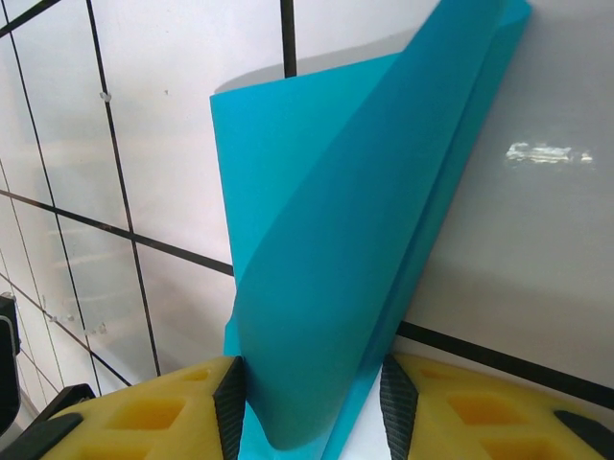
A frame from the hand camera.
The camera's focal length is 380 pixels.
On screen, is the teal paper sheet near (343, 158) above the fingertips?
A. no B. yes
B
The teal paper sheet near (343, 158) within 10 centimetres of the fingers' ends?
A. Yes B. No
A
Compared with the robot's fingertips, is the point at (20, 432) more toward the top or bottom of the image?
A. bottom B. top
A
